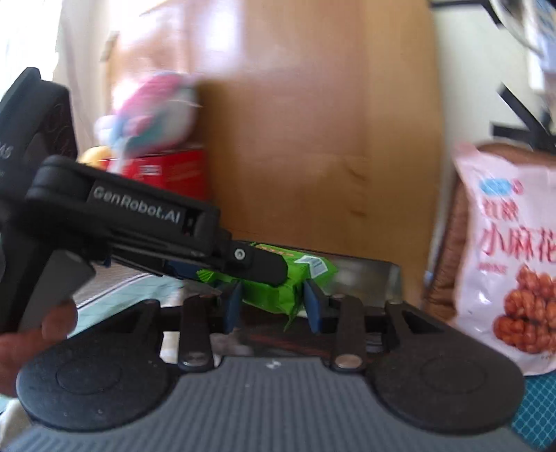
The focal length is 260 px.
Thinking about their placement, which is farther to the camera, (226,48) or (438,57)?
(226,48)

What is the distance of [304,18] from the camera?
0.270 meters

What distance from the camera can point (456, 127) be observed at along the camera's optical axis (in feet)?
0.792

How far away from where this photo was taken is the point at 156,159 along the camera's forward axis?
0.337 metres

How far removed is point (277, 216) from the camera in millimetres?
397

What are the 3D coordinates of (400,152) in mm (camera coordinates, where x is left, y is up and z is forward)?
(-152, 86, 272)

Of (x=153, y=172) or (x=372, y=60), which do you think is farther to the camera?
(x=153, y=172)

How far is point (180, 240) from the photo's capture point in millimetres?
77

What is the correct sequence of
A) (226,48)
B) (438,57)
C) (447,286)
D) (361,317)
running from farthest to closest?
(226,48) → (447,286) → (438,57) → (361,317)

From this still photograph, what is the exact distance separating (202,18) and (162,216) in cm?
45.9

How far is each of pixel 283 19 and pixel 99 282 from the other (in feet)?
1.592

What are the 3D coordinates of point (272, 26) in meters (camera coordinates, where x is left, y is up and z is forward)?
(-0.001, 0.287, 0.295)

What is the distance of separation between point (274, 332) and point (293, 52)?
336mm

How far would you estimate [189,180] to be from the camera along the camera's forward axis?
0.389m

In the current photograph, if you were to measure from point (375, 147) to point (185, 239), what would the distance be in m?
0.275

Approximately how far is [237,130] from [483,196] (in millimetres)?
344

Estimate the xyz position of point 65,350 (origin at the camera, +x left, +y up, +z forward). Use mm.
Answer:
(56, -34, 47)

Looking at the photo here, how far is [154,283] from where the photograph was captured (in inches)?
14.14

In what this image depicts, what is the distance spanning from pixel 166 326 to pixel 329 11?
38.0 cm

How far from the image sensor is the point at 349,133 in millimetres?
296

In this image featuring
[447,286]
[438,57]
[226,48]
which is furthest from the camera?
[226,48]

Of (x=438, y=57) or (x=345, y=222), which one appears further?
(x=345, y=222)

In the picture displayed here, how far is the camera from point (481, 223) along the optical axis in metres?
0.200
